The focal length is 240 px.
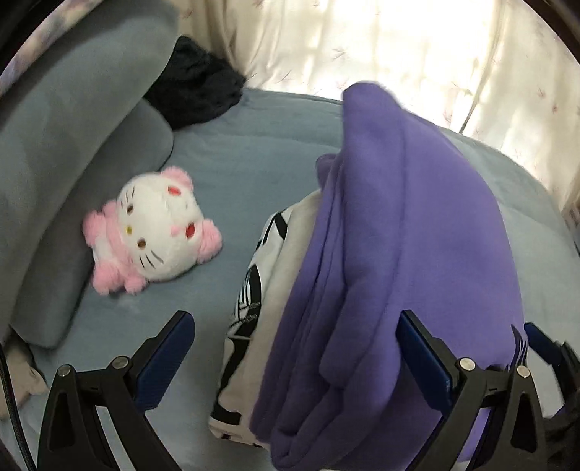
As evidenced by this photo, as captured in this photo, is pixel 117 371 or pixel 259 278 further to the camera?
pixel 259 278

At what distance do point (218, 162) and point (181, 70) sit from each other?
1.358 ft

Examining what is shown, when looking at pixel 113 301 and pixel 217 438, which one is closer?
pixel 217 438

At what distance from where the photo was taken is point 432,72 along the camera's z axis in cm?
61.6

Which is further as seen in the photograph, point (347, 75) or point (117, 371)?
point (347, 75)

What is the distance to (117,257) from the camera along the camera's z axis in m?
0.30

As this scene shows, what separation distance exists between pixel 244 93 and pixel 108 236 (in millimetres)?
813

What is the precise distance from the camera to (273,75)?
80.2cm

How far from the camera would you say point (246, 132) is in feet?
2.10

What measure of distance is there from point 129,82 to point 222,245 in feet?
1.06

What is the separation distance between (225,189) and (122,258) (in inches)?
10.38

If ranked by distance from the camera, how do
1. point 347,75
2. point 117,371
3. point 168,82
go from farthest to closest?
point 347,75 → point 168,82 → point 117,371

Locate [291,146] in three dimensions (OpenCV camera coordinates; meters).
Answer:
(0.003, -0.235, 0.595)

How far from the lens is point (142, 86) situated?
252 mm

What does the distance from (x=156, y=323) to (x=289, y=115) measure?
701 mm

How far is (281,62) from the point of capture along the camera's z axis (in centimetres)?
75.3

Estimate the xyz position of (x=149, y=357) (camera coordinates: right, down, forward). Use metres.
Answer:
(-0.052, 0.045, 0.068)

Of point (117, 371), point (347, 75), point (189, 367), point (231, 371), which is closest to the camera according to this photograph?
point (117, 371)

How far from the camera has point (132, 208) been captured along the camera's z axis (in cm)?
30.4

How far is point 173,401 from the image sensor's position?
0.875 feet

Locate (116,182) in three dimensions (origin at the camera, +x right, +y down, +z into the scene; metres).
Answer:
(-0.319, -0.102, 0.342)

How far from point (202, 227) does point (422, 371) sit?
0.35 m

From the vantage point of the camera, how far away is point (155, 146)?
1.457 ft
